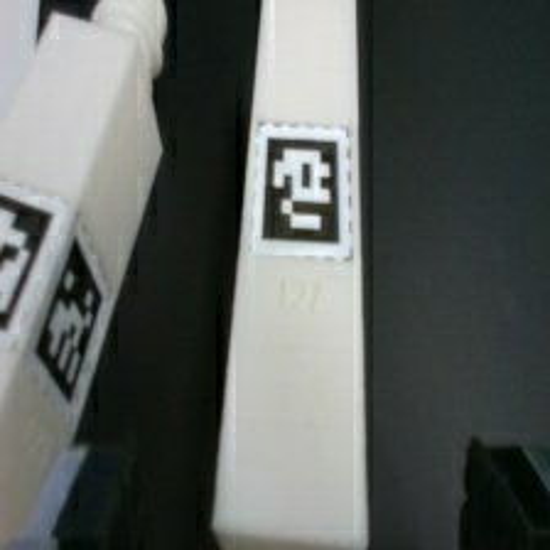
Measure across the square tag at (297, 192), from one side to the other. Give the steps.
Actual size ≈ 2.5 cm
Edge pixels: (256, 192), (349, 192)
Size in the image = 349 − 256 = 93 px
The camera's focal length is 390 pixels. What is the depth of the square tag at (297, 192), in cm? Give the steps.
Distance from the camera = focal length × actual size ÷ size in the image = 390 × 2.5 ÷ 93 = 10.5 cm
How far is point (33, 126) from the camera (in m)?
0.111
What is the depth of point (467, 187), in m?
0.142
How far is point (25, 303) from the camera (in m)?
0.093
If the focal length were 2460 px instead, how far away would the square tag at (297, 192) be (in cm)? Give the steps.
Distance from the camera = focal length × actual size ÷ size in the image = 2460 × 2.5 ÷ 93 = 66.1 cm
